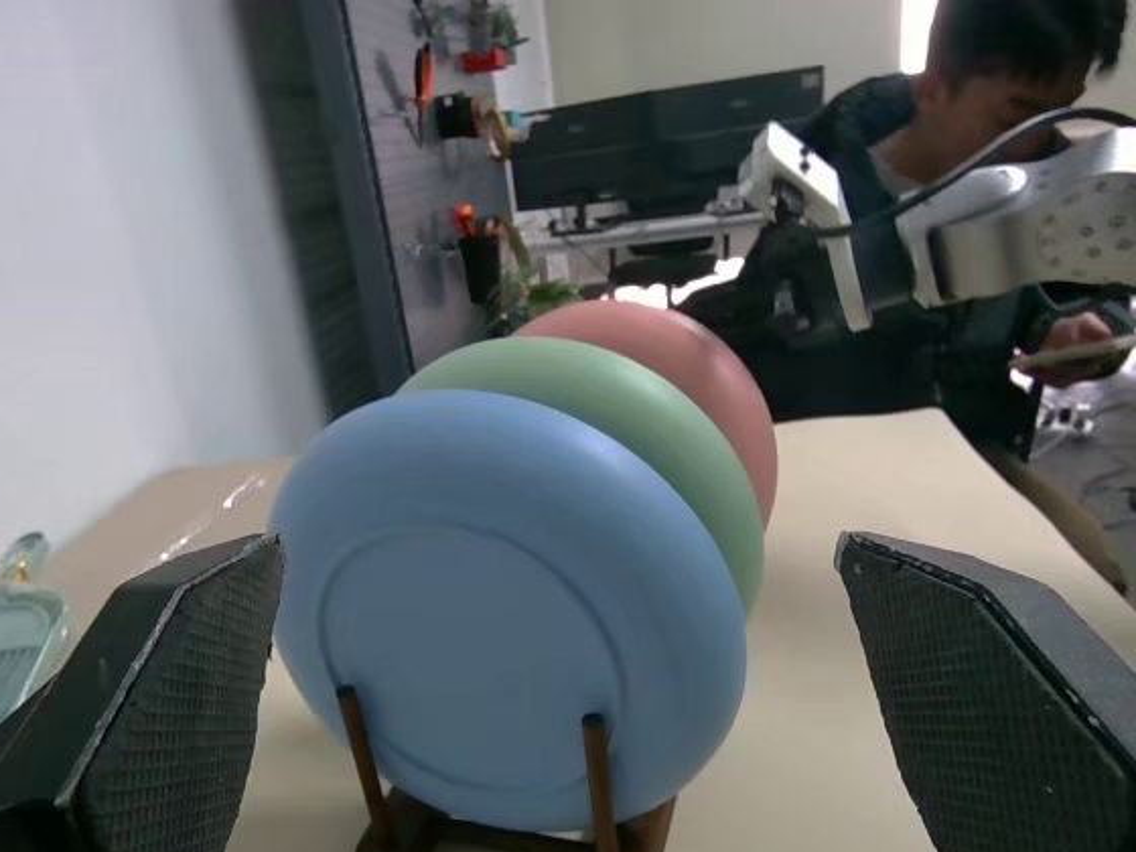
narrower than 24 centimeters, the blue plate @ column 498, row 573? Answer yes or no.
yes
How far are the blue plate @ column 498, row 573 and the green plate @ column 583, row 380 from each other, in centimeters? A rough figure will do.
9 centimeters
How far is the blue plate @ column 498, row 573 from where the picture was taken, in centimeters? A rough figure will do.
26 centimeters
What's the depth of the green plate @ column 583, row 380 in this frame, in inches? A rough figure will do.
12 inches
